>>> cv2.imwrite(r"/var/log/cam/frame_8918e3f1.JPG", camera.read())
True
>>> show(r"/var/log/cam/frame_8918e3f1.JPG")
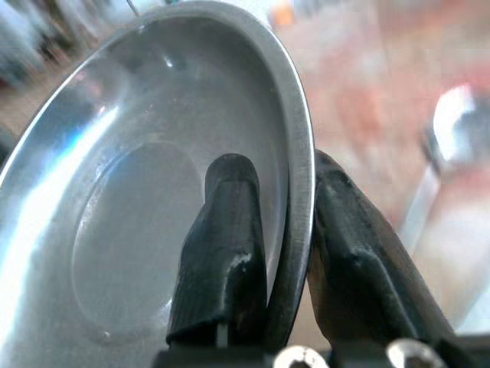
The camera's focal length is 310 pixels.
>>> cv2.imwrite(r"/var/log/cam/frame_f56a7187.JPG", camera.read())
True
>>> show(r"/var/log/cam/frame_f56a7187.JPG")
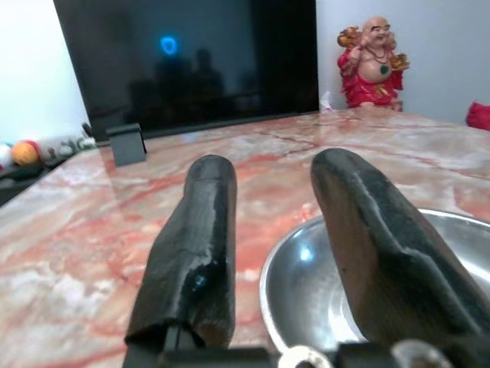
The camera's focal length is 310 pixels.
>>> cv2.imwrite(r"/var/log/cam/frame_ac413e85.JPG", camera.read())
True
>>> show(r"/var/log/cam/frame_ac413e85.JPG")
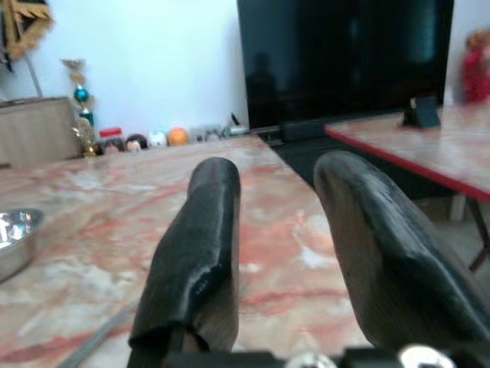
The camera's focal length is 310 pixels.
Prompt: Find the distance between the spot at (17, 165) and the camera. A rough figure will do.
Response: 102 centimeters

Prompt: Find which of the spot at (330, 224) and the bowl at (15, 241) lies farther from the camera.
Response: the bowl at (15, 241)

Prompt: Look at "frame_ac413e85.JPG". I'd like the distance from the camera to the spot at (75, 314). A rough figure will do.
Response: 26 centimeters

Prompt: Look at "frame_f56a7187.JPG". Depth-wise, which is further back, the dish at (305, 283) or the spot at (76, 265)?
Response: the spot at (76, 265)

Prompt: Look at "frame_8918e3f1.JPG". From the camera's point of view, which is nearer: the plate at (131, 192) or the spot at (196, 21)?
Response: the spot at (196, 21)

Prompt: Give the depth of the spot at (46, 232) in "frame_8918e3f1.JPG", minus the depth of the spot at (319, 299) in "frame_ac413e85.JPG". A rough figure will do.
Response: -8 centimeters

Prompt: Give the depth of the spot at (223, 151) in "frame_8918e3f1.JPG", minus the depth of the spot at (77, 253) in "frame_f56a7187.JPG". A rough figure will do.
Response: -20 centimeters

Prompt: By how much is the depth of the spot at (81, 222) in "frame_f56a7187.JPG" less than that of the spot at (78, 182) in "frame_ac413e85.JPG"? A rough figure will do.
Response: 29 centimeters

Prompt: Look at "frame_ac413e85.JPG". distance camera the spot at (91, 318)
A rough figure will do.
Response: 26 centimeters

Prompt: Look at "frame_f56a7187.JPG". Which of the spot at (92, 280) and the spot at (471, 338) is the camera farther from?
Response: the spot at (92, 280)

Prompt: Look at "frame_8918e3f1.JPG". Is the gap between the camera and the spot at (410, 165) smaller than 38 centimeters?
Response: yes

